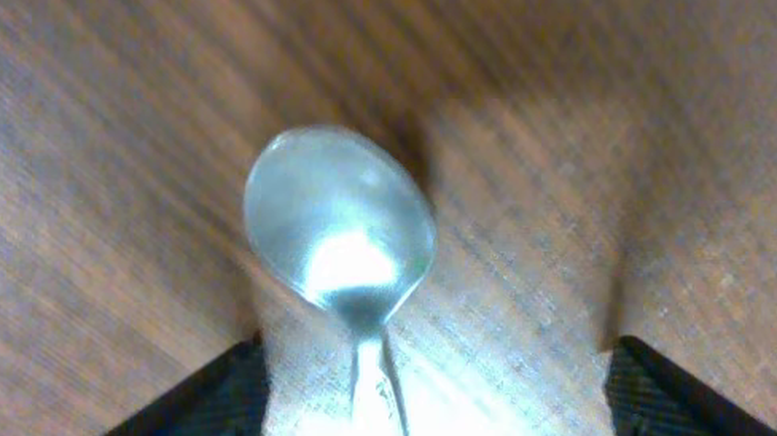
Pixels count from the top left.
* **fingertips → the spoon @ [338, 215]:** 35mm
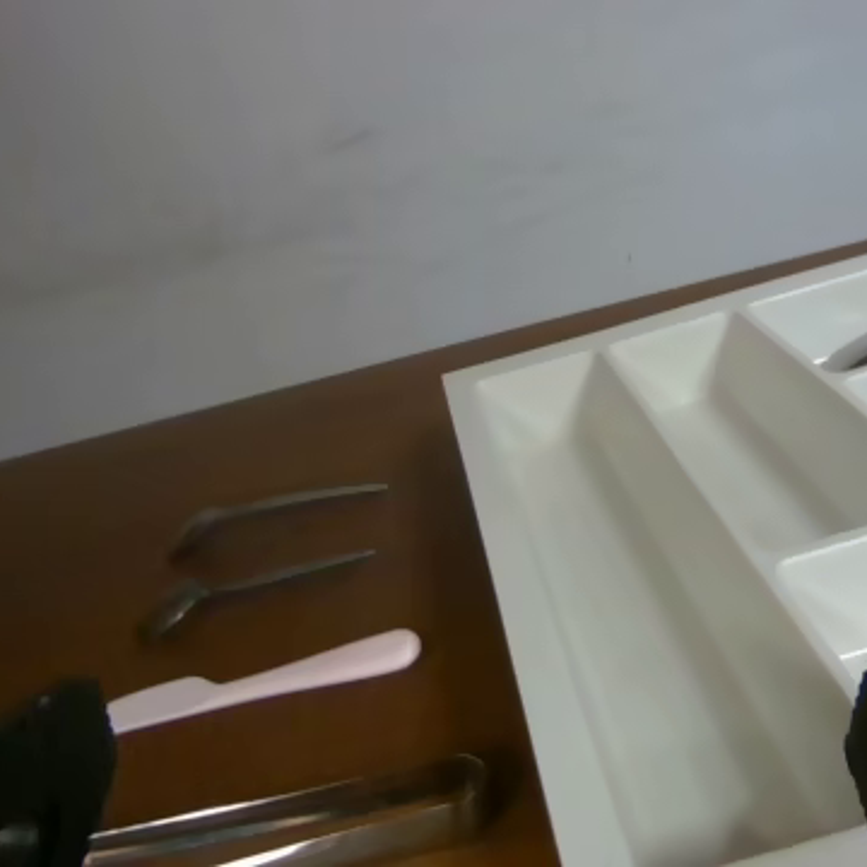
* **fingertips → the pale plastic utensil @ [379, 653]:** 260mm
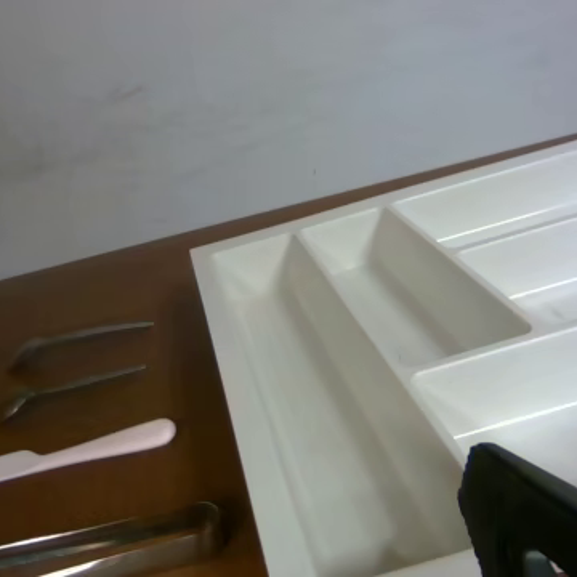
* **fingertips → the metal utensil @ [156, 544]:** 204mm
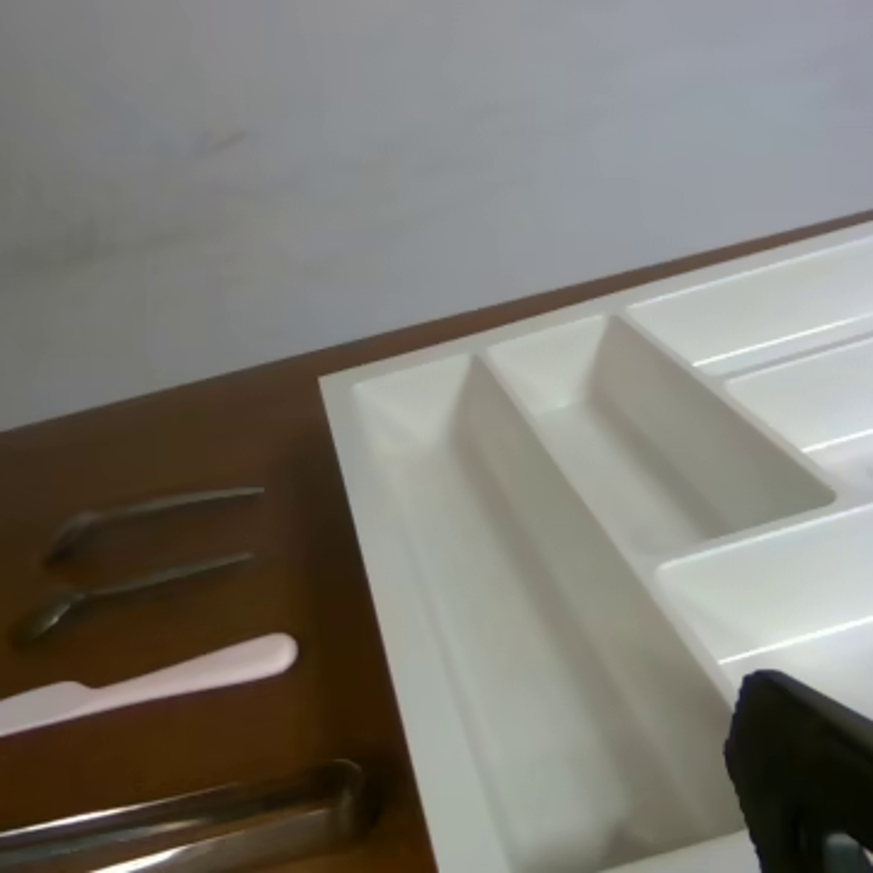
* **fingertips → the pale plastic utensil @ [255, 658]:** 260mm
